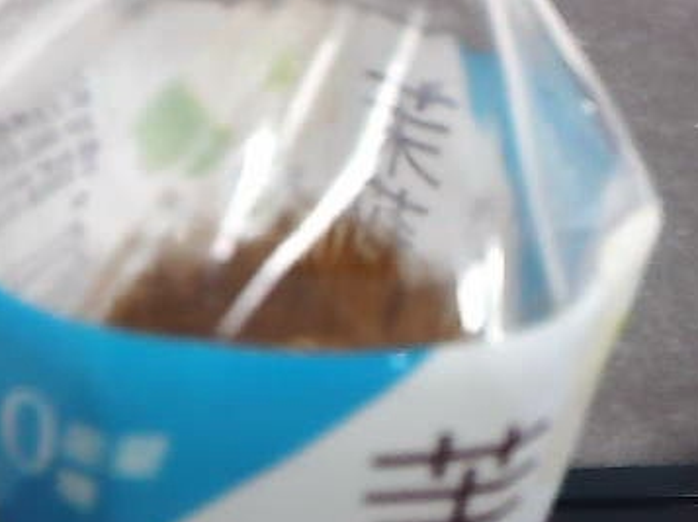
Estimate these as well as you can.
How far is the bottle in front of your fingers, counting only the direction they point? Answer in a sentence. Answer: The approach depth from the fingertips to the bottle is about 10.3 centimeters.
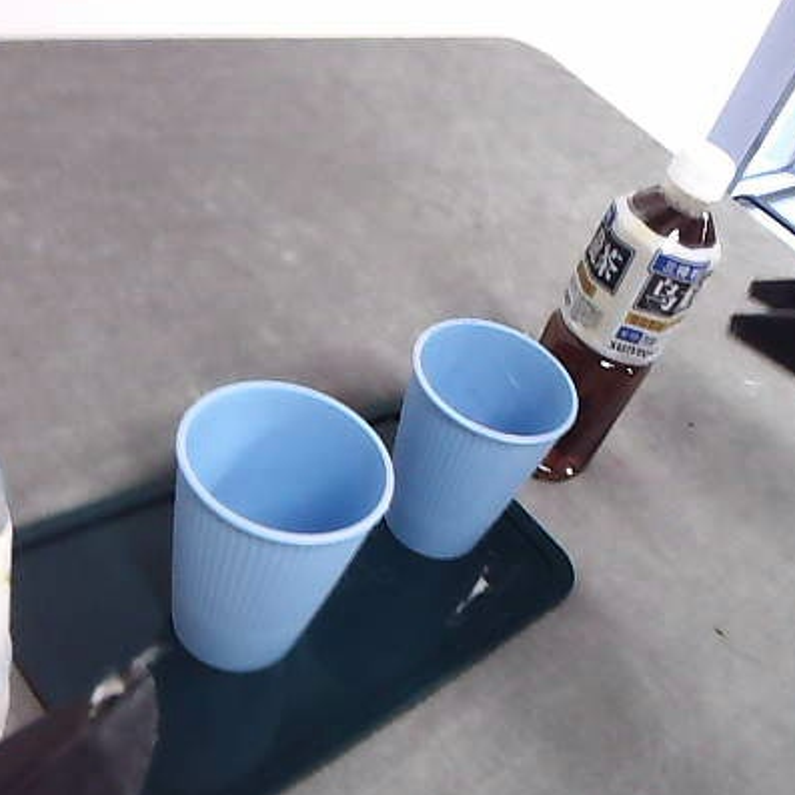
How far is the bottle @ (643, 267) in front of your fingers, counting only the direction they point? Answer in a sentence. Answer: The approach depth from the fingertips to the bottle @ (643, 267) is about 36.4 centimeters.
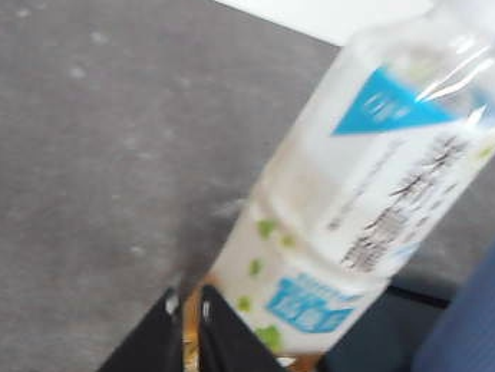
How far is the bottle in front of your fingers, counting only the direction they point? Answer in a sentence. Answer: The approach depth from the fingertips to the bottle is about 9.0 centimeters.
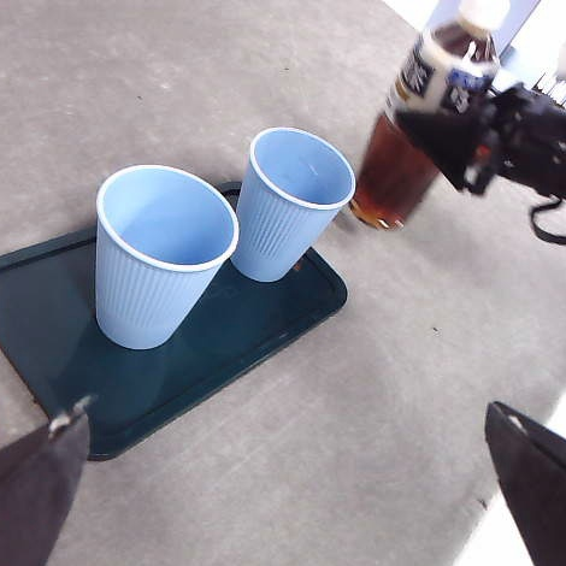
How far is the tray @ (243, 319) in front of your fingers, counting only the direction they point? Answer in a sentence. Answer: The approach depth from the fingertips to the tray is about 29.6 centimeters.
